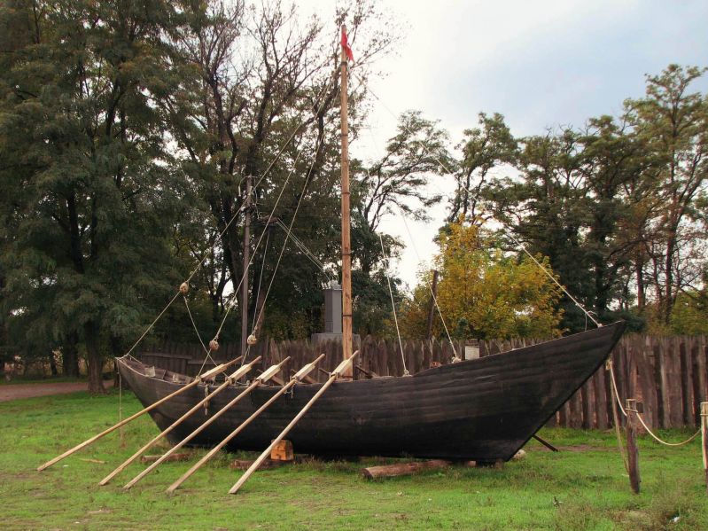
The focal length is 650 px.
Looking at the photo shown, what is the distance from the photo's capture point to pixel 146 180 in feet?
72.3

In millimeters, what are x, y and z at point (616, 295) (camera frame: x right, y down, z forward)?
(13548, 1556, 33741)

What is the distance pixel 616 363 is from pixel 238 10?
2228 cm

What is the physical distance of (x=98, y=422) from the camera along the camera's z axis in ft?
50.7

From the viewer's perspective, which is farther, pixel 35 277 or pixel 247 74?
pixel 247 74

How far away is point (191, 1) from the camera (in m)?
24.1

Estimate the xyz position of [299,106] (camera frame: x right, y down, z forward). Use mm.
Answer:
(-2370, -6950, 28626)

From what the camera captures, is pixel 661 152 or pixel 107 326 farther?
pixel 661 152

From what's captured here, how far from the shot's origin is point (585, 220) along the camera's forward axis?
30884mm

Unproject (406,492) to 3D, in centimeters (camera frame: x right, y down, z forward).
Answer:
(59, 256, 738)

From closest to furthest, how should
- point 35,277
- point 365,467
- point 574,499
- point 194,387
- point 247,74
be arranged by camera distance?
point 574,499
point 365,467
point 194,387
point 35,277
point 247,74

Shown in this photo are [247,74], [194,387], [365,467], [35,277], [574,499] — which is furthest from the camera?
[247,74]

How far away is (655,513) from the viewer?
556 centimetres

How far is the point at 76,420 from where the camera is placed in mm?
16004

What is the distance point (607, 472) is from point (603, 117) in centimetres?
2855

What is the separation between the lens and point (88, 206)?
23334mm

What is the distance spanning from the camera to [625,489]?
6.97 m

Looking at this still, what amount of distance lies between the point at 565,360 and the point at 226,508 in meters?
4.08

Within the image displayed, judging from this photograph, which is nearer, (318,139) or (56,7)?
(56,7)

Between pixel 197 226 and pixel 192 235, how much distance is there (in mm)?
772

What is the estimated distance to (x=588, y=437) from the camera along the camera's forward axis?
1086cm

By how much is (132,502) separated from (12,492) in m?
1.82

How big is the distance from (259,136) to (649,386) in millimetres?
20427
